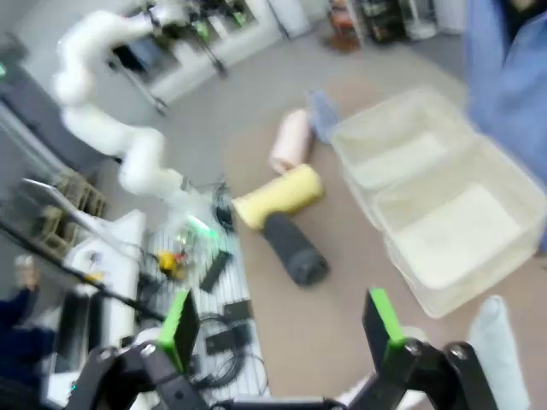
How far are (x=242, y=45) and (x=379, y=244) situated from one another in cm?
427.1

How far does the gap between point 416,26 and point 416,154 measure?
279.5cm

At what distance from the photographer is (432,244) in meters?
0.582

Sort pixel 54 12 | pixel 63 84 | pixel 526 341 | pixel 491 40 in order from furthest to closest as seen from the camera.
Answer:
1. pixel 54 12
2. pixel 63 84
3. pixel 491 40
4. pixel 526 341

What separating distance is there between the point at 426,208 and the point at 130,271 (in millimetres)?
1001

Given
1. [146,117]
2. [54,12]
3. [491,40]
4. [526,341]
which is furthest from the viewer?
[146,117]

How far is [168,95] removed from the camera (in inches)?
171.08

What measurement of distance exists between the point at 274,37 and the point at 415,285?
4464 mm

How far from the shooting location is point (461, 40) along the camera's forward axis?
2.306 meters

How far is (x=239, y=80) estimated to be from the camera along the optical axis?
3.651 meters

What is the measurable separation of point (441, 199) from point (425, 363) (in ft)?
2.016

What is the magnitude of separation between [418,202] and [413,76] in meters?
2.198

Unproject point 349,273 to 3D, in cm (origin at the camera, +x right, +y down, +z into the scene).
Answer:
(16.1, 13.0, 63.8)

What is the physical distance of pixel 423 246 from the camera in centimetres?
58.9

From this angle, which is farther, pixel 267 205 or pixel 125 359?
pixel 267 205

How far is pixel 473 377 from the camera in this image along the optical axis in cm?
7.3

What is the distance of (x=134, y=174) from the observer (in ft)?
2.872

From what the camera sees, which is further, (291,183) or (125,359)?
(291,183)

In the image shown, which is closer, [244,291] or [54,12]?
[244,291]

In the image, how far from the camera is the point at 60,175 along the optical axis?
3452 millimetres

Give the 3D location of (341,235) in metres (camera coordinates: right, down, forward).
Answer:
(0.155, 0.052, 0.703)

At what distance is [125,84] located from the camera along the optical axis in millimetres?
3963

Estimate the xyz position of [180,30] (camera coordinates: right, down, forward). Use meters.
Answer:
(-1.318, -2.577, 3.722)
